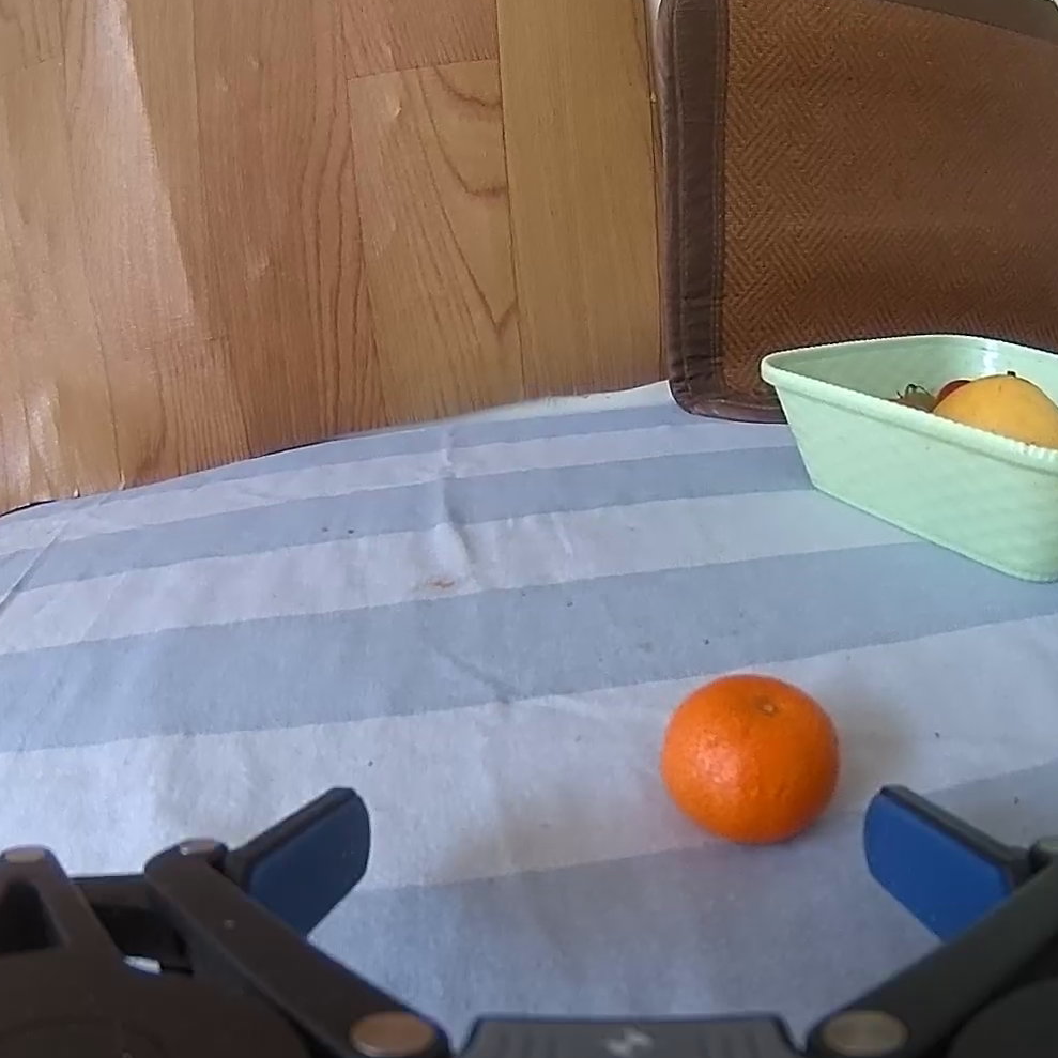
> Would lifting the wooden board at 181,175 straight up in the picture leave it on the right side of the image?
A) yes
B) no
B
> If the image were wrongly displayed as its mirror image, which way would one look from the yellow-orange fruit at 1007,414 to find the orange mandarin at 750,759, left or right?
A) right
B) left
A
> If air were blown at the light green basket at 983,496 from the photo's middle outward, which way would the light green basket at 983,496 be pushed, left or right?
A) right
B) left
A
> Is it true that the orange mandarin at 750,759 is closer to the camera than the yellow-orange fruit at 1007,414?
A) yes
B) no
A
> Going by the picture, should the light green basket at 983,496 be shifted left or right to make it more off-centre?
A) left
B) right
B
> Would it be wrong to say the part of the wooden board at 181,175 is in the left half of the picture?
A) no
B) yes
A
